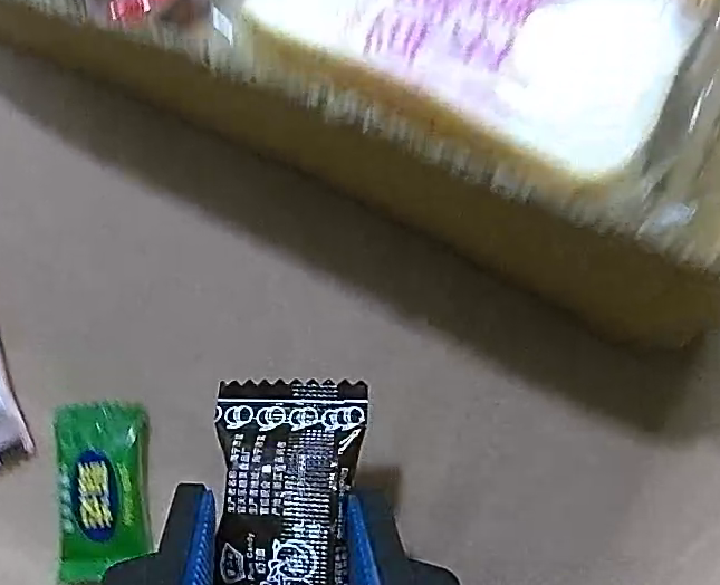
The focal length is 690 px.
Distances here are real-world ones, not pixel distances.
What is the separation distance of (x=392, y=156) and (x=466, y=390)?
65 millimetres

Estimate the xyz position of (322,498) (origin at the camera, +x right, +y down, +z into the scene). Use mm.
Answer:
(-6, 36, 116)

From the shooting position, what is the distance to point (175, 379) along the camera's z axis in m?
0.168

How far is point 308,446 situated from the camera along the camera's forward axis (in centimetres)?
12.0

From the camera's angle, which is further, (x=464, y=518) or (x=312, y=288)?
(x=312, y=288)

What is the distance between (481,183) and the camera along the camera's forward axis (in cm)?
11.3

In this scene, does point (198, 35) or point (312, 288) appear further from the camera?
point (198, 35)

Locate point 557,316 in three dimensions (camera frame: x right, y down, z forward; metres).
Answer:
(0.049, 0.005, 0.167)

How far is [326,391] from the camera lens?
12.5 centimetres

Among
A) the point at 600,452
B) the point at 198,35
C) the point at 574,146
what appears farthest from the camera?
the point at 198,35

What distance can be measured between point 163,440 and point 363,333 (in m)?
0.056

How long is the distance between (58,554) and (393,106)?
0.446 ft

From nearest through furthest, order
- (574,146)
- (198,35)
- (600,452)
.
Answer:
(574,146)
(600,452)
(198,35)

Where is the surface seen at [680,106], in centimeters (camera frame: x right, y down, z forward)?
(7.4, -4.3, 14.2)

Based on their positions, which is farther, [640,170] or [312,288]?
[312,288]

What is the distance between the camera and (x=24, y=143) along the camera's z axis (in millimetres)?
195

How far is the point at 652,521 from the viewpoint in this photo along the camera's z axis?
0.490 ft

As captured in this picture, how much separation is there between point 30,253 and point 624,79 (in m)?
0.163

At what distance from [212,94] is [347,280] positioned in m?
0.058

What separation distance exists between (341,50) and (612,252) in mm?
73

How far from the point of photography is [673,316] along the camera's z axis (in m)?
0.130

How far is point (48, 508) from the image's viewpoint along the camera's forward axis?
6.24 inches

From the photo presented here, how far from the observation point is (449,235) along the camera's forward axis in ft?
0.519
